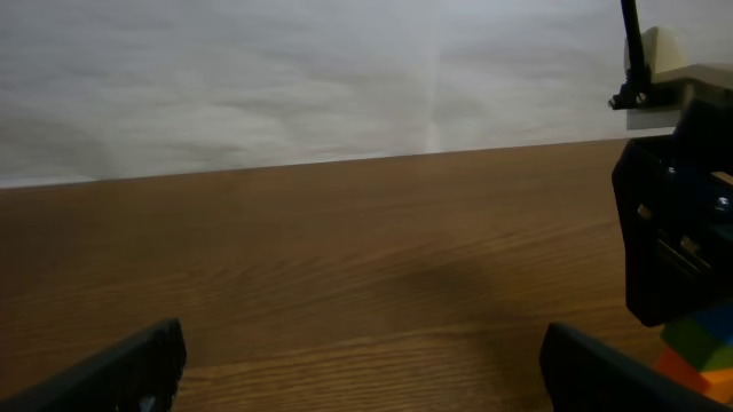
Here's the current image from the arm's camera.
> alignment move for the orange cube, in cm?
Move 19.7 cm right and 10.7 cm down.
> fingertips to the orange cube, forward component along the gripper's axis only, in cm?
That'd be 7.7 cm.
